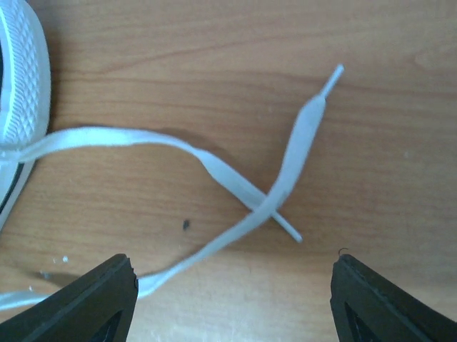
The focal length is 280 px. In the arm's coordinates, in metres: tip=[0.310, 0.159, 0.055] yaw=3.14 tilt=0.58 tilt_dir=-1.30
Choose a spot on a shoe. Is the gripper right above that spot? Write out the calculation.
Shoe: pixel (26, 71)
Going straight down, the gripper lands at: (248, 247)
Offset right in the image: about -0.111 m
Offset up in the image: about 0.089 m
Image right, in the arm's axes = (cos(yaw), sin(yaw)) = (cos(3.14), sin(3.14)) = (-1.000, 0.002)
Image up, in the arm's axes = (-sin(yaw), cos(yaw)) = (-0.002, -1.000)
Move = offset right * image right + offset up * image up = -0.111 * (-1.000, 0.002) + 0.089 * (-0.002, -1.000) = (0.111, -0.089) m
New position = tip + move = (0.310, 0.159) + (0.111, -0.089) = (0.421, 0.070) m
Distance to move = sqrt(0.111^2 + (-0.089)^2) = 0.142 m
Lined up (within 0.02 m)? 0.142 >= 0.02, so no
